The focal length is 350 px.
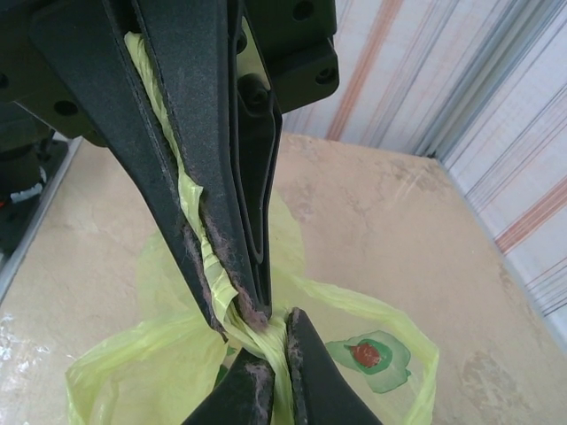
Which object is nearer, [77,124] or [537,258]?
[77,124]

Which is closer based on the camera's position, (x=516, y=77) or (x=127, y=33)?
(x=127, y=33)

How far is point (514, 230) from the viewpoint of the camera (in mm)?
637

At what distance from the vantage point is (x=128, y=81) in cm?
7.2

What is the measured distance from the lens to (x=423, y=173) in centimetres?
74.5

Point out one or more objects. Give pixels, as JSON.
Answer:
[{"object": "handle strand", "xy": [190, 208]}]

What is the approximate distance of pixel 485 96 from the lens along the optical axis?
73.1 centimetres

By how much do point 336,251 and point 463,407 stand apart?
240mm

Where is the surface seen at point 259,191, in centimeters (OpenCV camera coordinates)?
(-0.6, -0.5, 9.9)

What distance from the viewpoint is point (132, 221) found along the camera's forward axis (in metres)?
0.450

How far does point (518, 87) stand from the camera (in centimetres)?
66.3

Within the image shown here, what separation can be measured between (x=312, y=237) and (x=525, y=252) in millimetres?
398

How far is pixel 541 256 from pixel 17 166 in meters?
0.773

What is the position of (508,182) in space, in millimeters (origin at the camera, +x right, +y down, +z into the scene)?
(433, -53, 661)

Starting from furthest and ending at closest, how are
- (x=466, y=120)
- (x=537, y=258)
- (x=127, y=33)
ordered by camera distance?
(x=466, y=120)
(x=537, y=258)
(x=127, y=33)

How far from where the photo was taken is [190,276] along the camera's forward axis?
7.2 cm

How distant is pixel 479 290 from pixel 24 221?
0.632m

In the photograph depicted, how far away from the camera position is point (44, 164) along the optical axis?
46.6 centimetres
